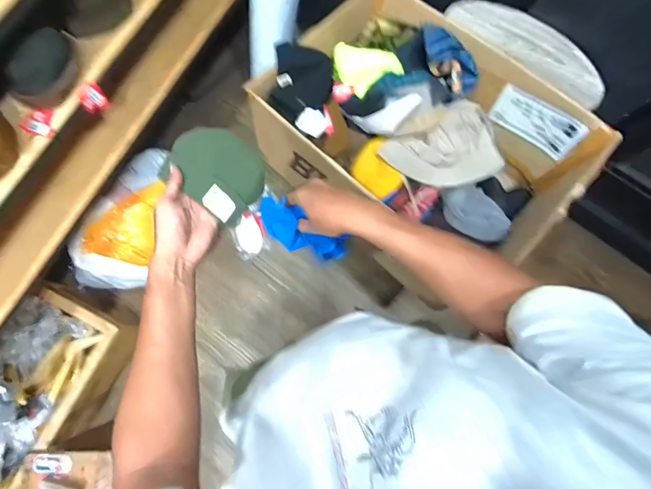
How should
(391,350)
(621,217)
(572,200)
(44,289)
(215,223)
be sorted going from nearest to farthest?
(391,350) → (215,223) → (572,200) → (44,289) → (621,217)

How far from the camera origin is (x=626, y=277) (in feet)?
5.487

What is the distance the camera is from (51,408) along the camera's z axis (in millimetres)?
1185

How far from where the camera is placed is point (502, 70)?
980 millimetres

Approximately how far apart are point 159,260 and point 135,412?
6.75 inches

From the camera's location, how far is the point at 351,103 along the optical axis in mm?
1034

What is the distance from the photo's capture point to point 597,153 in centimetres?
95.7

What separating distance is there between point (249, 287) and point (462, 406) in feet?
4.263

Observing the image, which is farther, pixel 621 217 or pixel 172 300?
pixel 621 217

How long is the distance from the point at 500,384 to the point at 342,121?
2.511 ft

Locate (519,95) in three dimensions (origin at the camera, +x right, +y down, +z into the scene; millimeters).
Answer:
(472, -370, 983)

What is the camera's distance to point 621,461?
24.6cm

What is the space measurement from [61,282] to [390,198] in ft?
4.114

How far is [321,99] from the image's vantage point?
950mm

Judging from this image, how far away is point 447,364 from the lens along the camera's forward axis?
15.06 inches

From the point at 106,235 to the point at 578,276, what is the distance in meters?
1.801

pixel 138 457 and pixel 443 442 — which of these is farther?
pixel 138 457

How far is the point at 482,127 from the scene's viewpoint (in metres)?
0.893

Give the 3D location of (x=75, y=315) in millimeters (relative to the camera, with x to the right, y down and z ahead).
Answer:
(-810, 226, 1190)

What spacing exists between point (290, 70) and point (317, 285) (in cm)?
85.9

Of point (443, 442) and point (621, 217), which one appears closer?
point (443, 442)

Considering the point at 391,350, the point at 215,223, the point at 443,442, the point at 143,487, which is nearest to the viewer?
the point at 443,442

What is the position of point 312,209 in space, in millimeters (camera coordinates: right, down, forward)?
(-21, -50, 531)
